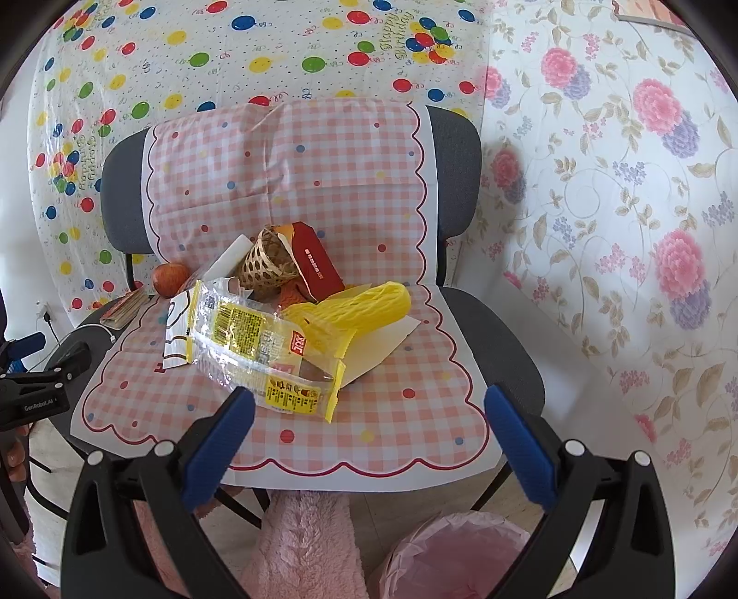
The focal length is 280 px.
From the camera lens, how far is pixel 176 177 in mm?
404

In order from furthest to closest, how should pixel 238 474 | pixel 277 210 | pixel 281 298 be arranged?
pixel 277 210 → pixel 281 298 → pixel 238 474

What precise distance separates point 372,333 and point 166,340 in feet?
1.01

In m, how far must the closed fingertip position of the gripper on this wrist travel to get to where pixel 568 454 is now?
0.09

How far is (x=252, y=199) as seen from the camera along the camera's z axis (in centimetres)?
43.9

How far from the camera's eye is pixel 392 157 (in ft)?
1.49

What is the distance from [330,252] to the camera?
0.52m

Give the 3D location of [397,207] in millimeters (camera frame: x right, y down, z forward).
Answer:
(53, -188, 492)

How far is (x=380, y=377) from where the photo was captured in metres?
0.35

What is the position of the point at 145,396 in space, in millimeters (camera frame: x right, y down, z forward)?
(-288, 111, 270)

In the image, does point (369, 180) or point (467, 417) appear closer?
point (467, 417)

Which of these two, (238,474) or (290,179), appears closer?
(238,474)

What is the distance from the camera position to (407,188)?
47.7cm

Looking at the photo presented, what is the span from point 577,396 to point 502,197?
1.732 ft

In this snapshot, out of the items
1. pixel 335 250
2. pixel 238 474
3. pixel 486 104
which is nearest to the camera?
pixel 238 474

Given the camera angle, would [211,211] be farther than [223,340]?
Yes

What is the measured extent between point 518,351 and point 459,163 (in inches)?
13.84

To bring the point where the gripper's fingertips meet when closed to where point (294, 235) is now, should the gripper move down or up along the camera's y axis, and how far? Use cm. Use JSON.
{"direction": "up", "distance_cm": 15.5}

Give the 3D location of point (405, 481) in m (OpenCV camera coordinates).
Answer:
(0.039, 0.177, 0.255)

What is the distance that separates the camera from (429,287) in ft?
1.76

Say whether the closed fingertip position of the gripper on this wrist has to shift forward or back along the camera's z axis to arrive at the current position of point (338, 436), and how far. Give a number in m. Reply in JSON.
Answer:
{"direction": "forward", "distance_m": 0.146}

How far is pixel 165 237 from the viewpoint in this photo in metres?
0.45

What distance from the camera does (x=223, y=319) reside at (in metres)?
0.28

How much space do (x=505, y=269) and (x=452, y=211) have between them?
11.81 inches

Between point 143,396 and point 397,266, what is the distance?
1.579 ft

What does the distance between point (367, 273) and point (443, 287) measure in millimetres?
148

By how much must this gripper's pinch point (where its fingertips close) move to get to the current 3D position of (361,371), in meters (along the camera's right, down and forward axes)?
(-0.009, 0.039, 0.222)
